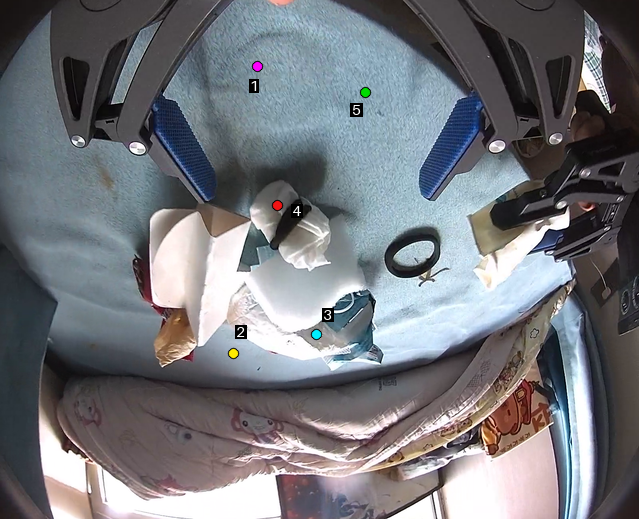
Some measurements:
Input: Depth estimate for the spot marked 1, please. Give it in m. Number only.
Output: 0.086
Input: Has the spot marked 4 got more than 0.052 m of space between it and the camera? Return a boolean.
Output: true
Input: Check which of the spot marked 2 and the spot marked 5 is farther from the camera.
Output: spot marked 2
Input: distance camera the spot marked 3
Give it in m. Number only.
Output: 0.188
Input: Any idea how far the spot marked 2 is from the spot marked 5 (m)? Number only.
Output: 0.321
